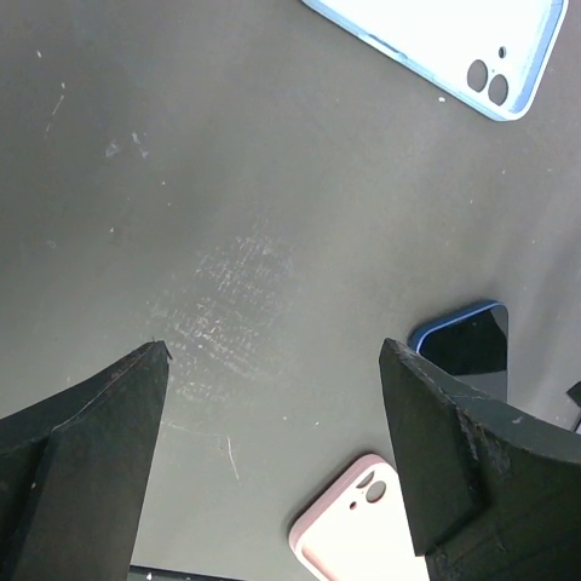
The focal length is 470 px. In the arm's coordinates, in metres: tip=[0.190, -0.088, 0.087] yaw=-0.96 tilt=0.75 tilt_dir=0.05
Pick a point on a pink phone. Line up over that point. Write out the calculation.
Pink phone: at (352, 535)
Where the gripper would land: (199, 296)
Offset right in the image ≈ 0.090 m
Offset up in the image ≈ -0.166 m
Image right, in the arm's axes = (cos(yaw), sin(yaw)) = (cos(-0.96), sin(-0.96)) = (0.574, -0.819)
Image up, in the arm's axes = (-sin(yaw), cos(yaw)) = (0.819, 0.574)
Move = offset right · image right + offset up · image up = 0.090 · (0.574, -0.819) + (-0.166) · (0.819, 0.574) = (-0.084, -0.169) m
New position = tip + move = (0.190, -0.088) + (-0.084, -0.169) = (0.106, -0.257) m
Distance to move = √((-0.084)² + (-0.169)²) = 0.189 m
Lined up already (within 0.02 m)? 0.189 ≥ 0.02, so no
